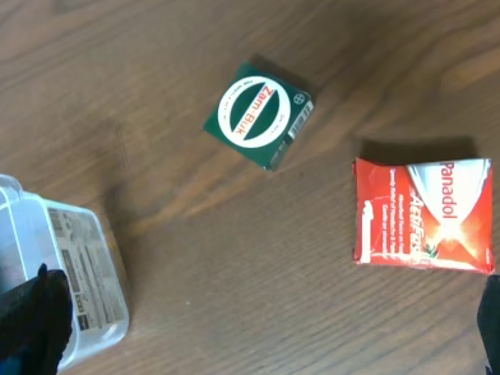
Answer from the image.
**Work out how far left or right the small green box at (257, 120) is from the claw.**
left 0.014 m

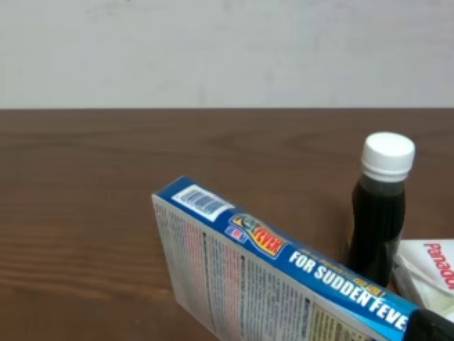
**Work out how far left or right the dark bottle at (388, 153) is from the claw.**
right 0.128 m

